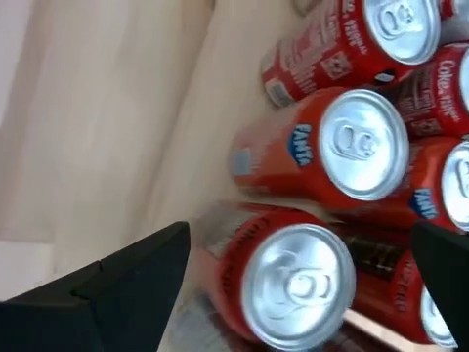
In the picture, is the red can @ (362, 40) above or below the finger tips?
Above.
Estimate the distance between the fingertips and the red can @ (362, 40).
Approximately 10.9 centimetres.
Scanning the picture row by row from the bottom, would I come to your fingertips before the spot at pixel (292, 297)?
No.
